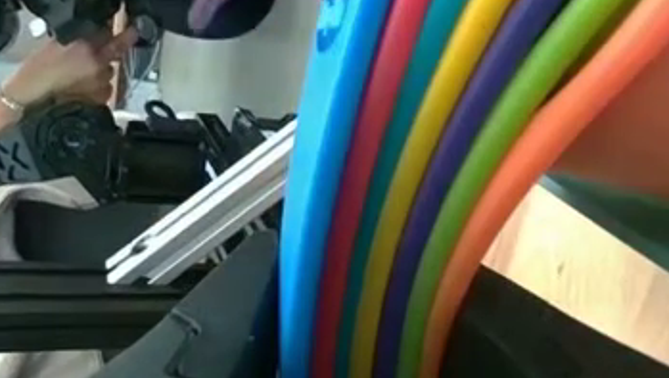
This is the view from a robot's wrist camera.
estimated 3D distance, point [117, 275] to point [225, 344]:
9.0 inches
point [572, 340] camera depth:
2.7 inches
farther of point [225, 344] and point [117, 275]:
Point [117, 275]
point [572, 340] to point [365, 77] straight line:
1.4 inches
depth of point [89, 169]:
18.8 inches
